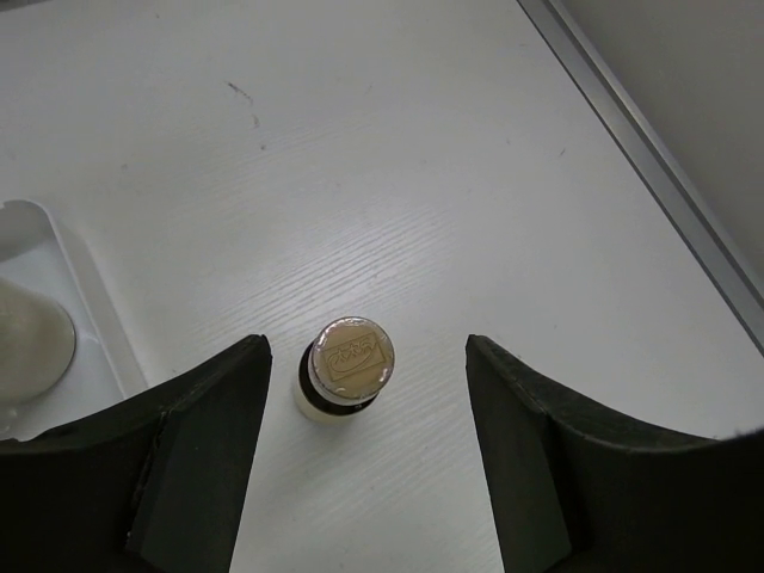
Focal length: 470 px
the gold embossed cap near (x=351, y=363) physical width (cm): 2.7
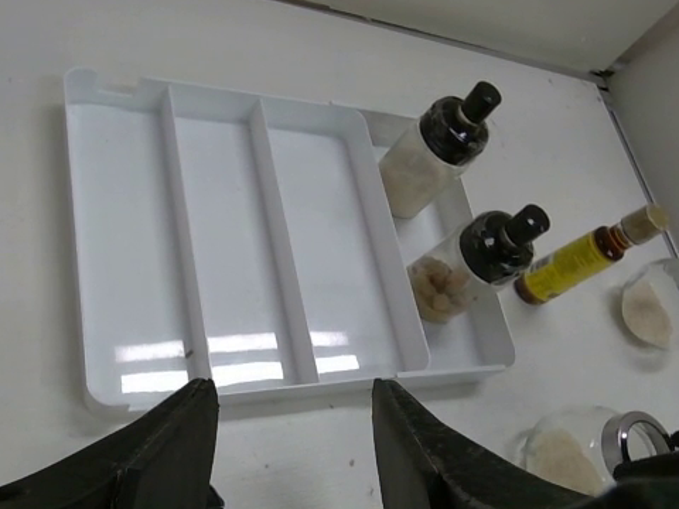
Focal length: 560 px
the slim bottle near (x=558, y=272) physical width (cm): 3.6
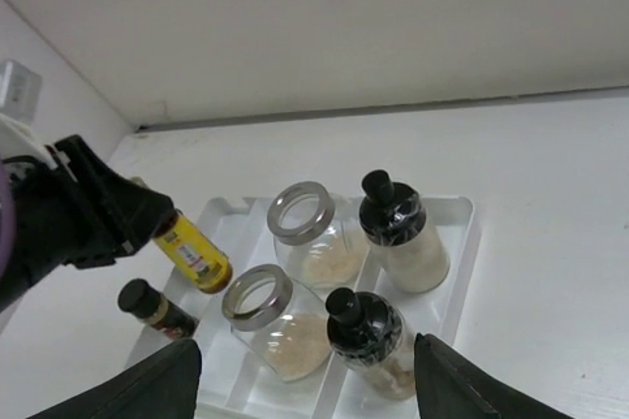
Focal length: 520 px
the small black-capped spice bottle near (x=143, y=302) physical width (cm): 3.4
